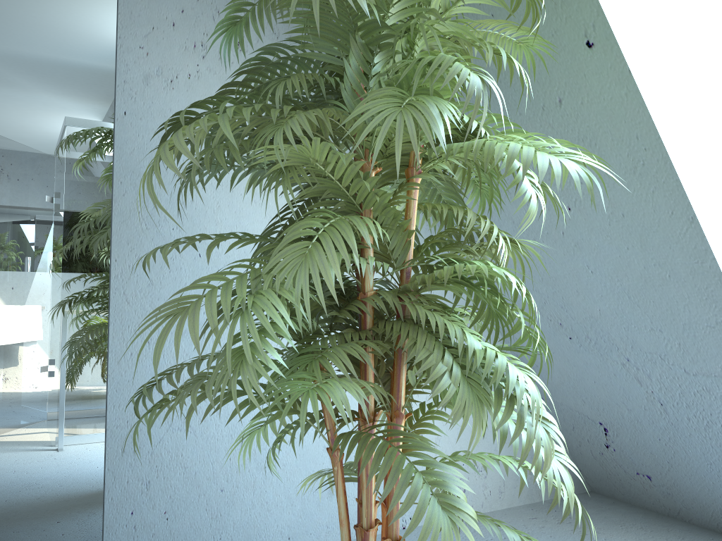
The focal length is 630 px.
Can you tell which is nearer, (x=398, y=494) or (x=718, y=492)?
(x=398, y=494)

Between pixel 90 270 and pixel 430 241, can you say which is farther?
pixel 90 270

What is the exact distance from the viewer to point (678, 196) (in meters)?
1.74

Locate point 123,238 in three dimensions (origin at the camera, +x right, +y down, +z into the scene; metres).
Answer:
(-0.78, -0.11, 2.05)

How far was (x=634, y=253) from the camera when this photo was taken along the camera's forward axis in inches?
77.9

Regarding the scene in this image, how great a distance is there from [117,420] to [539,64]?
171cm

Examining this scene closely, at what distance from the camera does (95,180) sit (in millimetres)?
2037

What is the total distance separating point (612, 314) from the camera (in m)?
2.22

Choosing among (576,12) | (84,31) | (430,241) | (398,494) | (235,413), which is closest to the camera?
(398,494)

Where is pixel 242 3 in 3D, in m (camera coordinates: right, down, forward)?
(-0.27, -0.60, 1.41)

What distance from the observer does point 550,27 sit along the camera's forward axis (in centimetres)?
172

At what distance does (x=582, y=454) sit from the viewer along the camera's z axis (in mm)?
2926

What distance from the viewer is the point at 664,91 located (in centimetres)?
169

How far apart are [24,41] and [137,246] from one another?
28.3 inches

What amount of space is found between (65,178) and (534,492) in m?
2.36

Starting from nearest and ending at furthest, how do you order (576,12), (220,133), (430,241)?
(220,133) < (430,241) < (576,12)

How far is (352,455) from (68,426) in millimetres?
1030

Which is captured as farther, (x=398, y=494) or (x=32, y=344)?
(x=32, y=344)

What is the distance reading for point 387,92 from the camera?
0.93 metres

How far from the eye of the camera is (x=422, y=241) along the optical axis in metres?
2.64

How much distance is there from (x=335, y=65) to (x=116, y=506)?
155 cm

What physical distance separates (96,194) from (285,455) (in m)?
1.13

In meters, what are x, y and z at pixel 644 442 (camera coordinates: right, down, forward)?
(1.14, 0.70, 2.53)
